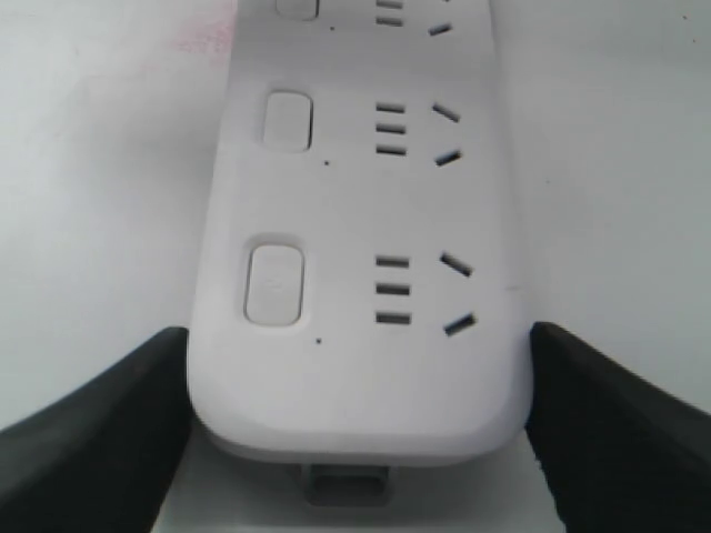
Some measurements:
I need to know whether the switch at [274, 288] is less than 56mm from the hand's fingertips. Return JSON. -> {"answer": true}
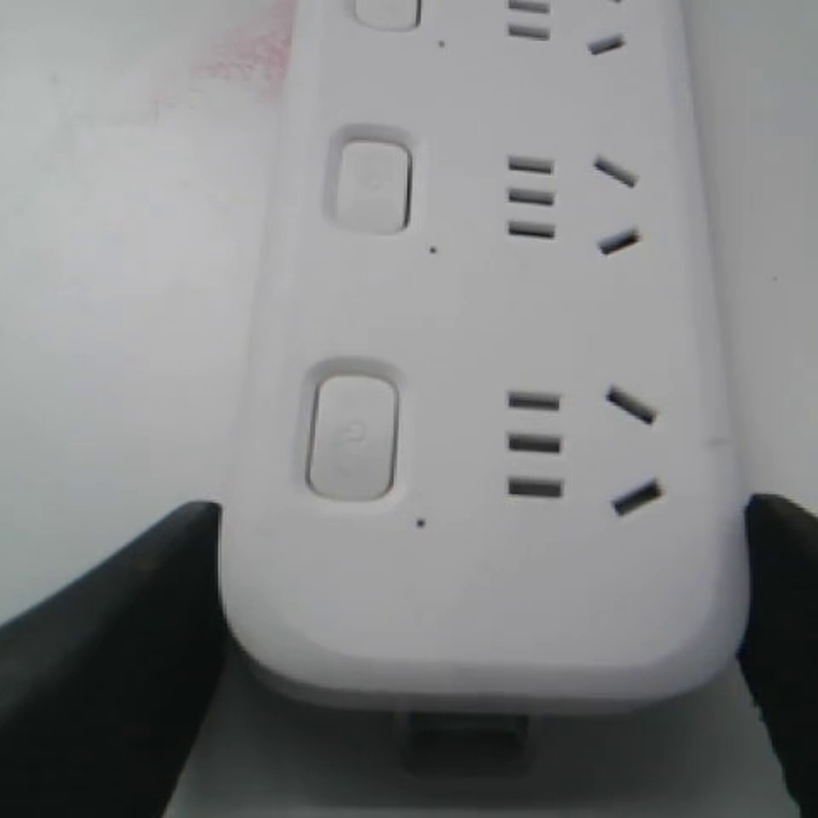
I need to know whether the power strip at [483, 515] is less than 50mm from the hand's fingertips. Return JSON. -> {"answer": true}
